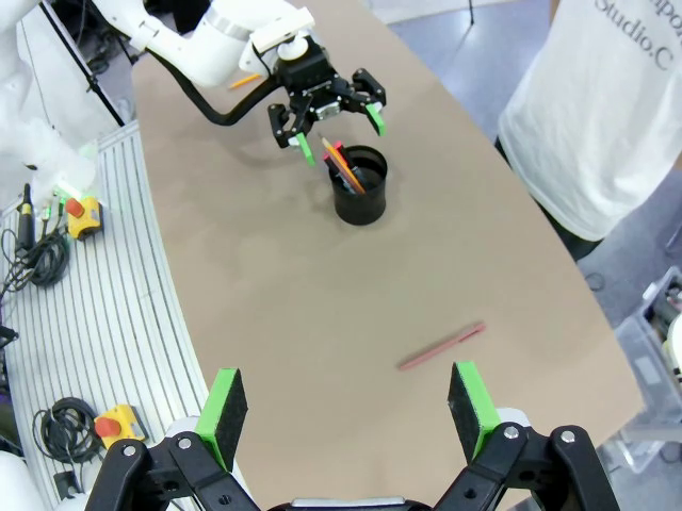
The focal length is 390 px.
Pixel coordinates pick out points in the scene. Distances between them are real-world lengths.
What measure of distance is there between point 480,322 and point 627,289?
1.417 metres

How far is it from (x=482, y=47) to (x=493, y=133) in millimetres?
723

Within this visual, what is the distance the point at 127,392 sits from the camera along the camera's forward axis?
2.195 feet

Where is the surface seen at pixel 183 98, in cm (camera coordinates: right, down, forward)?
(-34.4, -36.2, 74.5)

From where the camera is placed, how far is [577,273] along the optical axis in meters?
0.546

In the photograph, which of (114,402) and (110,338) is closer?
(114,402)

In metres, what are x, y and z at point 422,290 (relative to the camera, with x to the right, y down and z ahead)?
(0.119, 0.038, 0.560)

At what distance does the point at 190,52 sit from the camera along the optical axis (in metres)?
0.507

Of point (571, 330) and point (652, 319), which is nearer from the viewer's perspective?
point (571, 330)

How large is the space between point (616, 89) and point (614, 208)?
244 mm

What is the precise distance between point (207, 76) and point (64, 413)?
28.64 inches

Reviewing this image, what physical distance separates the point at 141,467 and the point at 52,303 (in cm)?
92.3

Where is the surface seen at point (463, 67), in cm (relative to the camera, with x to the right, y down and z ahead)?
(70.0, -113.3, 195.7)

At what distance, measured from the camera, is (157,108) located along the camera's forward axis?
744 mm

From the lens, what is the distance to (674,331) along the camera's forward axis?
97.6cm

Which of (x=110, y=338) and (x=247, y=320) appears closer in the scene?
(x=247, y=320)

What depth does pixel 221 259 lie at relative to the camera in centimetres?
60.4

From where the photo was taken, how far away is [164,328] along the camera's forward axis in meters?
0.709

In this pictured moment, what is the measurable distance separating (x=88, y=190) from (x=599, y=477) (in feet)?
3.522

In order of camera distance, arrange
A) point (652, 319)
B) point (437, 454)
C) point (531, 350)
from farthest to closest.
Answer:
1. point (652, 319)
2. point (531, 350)
3. point (437, 454)

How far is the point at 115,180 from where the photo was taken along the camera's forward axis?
853 mm

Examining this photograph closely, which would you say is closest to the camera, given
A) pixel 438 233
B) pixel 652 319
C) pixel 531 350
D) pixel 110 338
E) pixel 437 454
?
pixel 437 454

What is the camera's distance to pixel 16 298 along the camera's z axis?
0.764 metres
